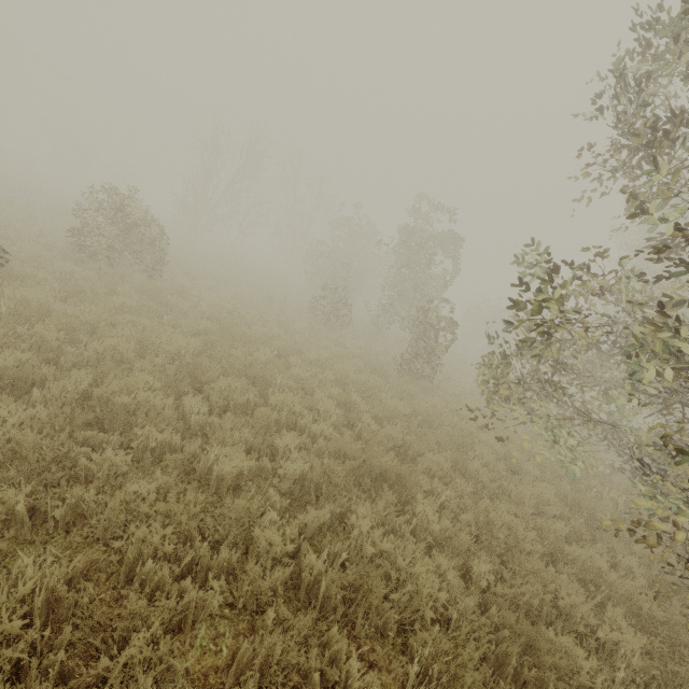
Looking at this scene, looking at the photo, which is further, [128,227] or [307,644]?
[128,227]

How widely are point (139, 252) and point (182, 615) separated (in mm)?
13184

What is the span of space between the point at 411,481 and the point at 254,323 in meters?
8.46

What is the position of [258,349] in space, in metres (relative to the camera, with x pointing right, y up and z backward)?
(-2.36, -0.13, -9.51)

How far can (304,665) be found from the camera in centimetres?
276

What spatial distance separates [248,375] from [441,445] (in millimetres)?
4479

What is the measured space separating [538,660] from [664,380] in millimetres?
3410

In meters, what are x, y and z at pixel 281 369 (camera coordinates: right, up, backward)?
(-1.45, -0.58, -7.94)

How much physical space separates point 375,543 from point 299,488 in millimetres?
1304

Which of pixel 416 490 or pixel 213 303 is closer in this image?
pixel 416 490

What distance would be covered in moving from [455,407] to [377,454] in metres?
5.52

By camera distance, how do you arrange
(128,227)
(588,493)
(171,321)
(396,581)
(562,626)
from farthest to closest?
(128,227), (171,321), (588,493), (562,626), (396,581)

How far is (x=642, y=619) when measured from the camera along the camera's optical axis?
4582 mm

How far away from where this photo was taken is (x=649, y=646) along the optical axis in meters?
4.20

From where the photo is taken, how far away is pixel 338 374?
922cm

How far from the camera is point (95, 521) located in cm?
314

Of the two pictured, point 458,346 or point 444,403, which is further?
point 458,346

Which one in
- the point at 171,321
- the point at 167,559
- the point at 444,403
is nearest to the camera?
the point at 167,559

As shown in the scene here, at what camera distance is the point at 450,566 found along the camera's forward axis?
423 centimetres

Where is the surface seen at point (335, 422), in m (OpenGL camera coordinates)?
(-0.19, -1.58, -6.98)

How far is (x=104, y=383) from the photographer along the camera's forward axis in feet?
16.5

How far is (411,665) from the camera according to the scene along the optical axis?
3098mm
